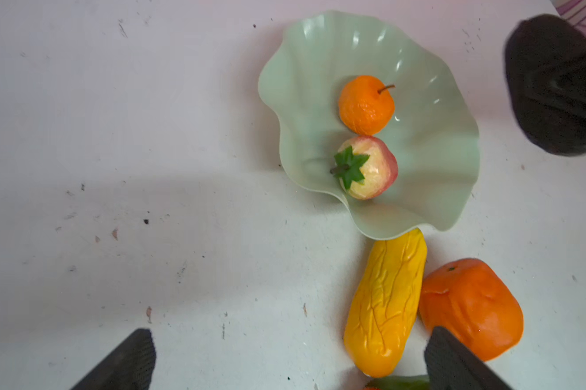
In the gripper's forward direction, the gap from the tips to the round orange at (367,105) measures 239 millimeters.
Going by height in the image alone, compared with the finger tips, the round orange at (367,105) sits higher.
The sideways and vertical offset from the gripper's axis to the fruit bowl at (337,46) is 62 millimeters right and 63 millimeters up.
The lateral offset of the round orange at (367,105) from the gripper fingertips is 87 millimeters right.
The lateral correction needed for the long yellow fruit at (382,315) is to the right.
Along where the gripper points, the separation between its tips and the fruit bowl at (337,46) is 290 millimeters.
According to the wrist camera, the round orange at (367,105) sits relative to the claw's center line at 15 millimeters up.
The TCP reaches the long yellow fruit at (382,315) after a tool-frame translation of 76 millimeters right, 102 millimeters down and 98 millimeters forward.
